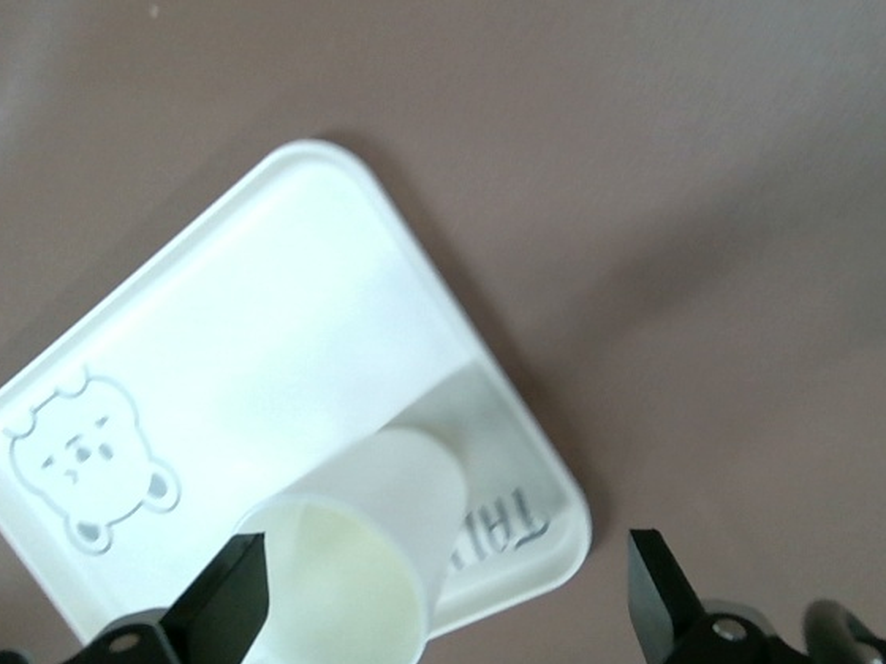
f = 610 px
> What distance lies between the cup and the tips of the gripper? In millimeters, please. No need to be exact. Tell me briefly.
About 60 millimeters straight-line.
